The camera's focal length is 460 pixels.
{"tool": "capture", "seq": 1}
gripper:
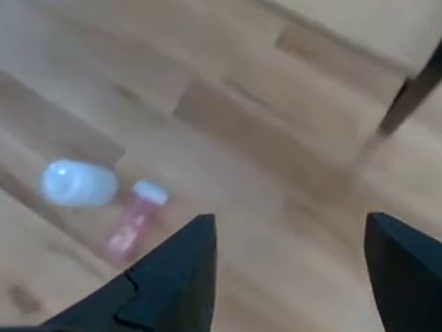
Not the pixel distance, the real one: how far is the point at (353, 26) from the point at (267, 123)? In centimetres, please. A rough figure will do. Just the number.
16
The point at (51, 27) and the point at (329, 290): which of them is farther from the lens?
point at (51, 27)
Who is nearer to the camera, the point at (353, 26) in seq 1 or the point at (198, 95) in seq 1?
point at (353, 26) in seq 1
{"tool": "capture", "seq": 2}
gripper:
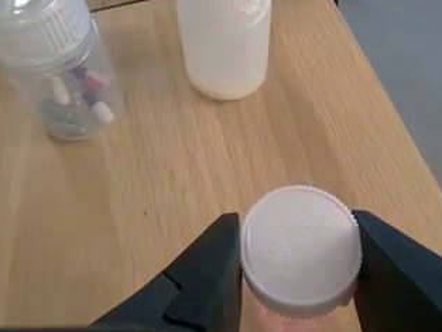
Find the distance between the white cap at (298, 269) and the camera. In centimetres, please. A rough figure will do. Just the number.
9
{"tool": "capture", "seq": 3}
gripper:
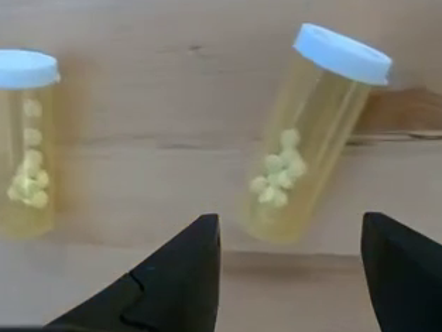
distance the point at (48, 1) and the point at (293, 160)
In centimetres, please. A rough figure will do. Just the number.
10
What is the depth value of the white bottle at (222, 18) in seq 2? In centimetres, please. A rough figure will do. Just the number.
15
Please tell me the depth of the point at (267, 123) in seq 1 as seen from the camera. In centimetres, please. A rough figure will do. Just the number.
38
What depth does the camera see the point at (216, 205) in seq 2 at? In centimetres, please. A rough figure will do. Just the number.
17
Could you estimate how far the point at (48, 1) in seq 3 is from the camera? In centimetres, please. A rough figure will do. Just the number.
16
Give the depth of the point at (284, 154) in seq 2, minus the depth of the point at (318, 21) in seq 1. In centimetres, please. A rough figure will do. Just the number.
-4
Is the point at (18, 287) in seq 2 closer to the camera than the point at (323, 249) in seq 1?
Yep.
